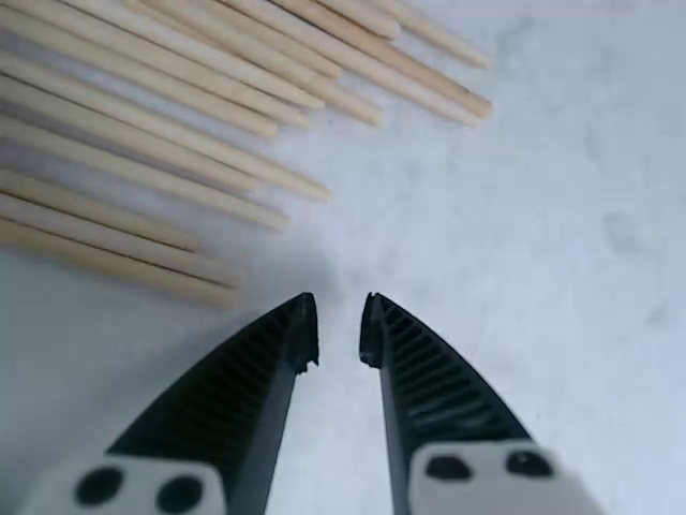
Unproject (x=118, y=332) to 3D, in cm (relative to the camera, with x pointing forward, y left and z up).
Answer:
(13.1, 6.3, -2.0)

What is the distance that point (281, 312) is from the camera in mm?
125

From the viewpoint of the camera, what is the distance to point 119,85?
0.13m

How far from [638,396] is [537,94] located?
0.384ft

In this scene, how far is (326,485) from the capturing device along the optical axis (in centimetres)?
14.8

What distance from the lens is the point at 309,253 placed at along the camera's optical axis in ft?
0.48

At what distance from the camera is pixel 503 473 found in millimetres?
75

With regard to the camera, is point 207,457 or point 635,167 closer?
point 207,457

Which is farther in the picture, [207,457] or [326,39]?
[326,39]

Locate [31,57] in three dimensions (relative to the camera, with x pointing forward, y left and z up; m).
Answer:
(0.125, 0.084, 0.052)

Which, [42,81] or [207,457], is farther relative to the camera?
[42,81]

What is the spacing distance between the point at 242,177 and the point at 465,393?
8.3 cm

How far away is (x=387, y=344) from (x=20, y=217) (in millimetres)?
96

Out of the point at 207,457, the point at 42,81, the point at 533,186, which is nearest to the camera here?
the point at 207,457

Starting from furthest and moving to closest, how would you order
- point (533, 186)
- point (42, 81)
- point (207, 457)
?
point (533, 186) → point (42, 81) → point (207, 457)

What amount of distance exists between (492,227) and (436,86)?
50mm

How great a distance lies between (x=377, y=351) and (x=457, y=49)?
0.331 feet

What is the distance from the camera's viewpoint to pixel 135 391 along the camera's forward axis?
132mm

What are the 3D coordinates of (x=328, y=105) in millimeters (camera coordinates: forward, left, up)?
(149, 8, 47)

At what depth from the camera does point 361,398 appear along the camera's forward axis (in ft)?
0.50

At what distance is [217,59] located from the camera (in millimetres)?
135

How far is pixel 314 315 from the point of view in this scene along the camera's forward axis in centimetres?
13.0

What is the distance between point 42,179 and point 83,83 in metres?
0.03
